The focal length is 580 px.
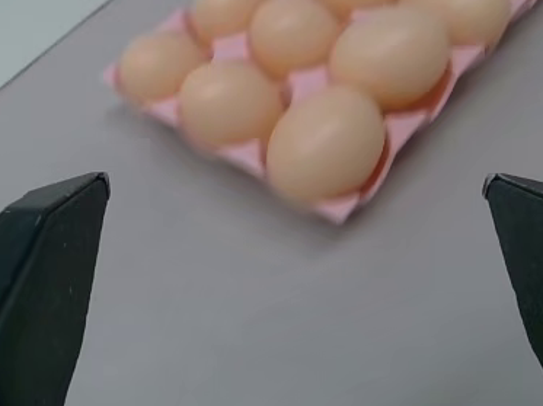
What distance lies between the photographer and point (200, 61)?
0.802ft

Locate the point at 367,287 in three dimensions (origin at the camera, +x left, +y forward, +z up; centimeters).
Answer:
(-3.3, 20.4, -2.9)

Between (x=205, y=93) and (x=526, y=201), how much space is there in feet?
0.47

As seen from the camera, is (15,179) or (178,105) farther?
(15,179)

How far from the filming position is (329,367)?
18.8 centimetres

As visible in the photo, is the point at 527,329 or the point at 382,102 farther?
the point at 382,102

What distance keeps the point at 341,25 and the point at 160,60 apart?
0.266 ft

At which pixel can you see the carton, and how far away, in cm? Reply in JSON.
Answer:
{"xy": [337, 204], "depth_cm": 20.1}

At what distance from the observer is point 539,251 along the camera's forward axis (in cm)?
9.0

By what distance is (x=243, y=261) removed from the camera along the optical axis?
0.22 m

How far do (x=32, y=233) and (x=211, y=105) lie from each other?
0.15 meters

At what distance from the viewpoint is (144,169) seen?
0.822 feet

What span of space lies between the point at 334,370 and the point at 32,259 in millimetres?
136

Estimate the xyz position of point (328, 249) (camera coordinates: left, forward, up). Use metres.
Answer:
(-0.021, 0.216, -0.017)

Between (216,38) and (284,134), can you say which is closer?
(284,134)

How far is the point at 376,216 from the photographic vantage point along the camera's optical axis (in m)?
0.22

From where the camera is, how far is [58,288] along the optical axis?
77 mm

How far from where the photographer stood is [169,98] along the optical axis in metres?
0.23
